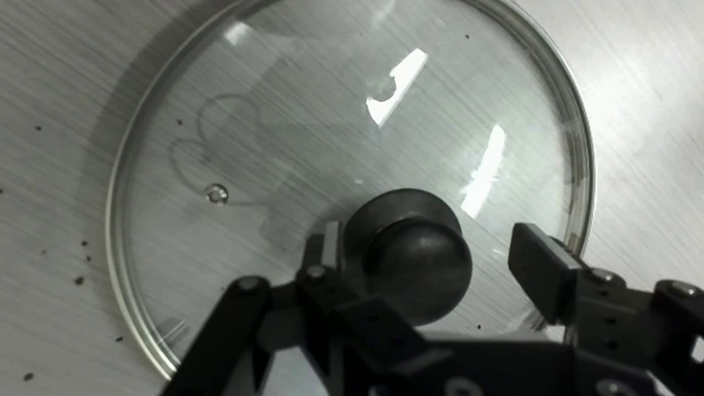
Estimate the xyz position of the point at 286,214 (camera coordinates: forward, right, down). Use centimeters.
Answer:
(20.1, -3.3, 0.7)

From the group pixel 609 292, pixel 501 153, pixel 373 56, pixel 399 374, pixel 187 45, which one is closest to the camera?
pixel 399 374

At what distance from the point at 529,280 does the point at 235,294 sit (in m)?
0.106

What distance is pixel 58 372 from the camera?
0.635ft

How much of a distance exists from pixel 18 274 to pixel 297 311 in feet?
0.482

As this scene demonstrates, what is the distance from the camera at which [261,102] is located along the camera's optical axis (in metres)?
0.184

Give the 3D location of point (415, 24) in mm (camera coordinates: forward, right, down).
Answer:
(190, 29, -83)

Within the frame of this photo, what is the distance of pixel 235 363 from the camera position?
3.39 inches

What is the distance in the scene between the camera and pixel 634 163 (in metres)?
0.246

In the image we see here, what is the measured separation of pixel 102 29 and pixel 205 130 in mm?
54

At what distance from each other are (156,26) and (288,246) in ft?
0.372

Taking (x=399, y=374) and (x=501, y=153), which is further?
(x=501, y=153)

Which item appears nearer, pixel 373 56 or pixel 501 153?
pixel 373 56

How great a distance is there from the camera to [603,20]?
21.5cm

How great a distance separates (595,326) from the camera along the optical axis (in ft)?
0.306

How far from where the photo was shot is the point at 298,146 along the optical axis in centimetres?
19.3

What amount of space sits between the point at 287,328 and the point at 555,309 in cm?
8.8

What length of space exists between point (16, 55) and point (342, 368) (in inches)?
6.74

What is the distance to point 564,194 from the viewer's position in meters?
0.239

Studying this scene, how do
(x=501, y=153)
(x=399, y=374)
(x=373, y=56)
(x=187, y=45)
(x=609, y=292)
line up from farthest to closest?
(x=501, y=153) > (x=373, y=56) > (x=187, y=45) > (x=609, y=292) > (x=399, y=374)

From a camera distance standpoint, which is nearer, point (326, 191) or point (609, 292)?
point (609, 292)

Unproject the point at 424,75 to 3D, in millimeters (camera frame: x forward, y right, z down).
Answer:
(198, 35, -61)

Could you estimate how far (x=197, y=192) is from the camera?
188mm
